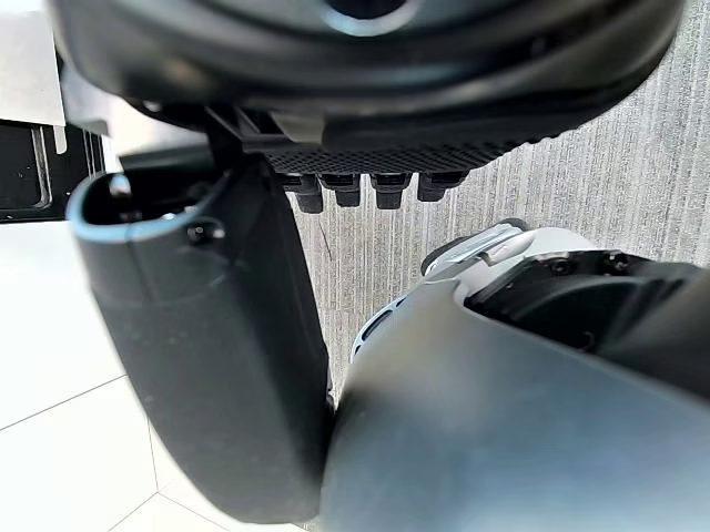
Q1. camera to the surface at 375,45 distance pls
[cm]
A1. It's roughly 4.3 centimeters from the lens.

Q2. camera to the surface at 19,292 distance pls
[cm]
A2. It's roughly 64.2 centimeters from the lens.

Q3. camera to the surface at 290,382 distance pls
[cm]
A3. It's roughly 6.1 centimeters from the lens.

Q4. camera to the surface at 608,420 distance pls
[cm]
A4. It's roughly 4.5 centimeters from the lens.

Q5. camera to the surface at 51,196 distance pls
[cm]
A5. It's roughly 46.3 centimeters from the lens.

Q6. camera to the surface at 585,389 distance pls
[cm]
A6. It's roughly 5.0 centimeters from the lens.

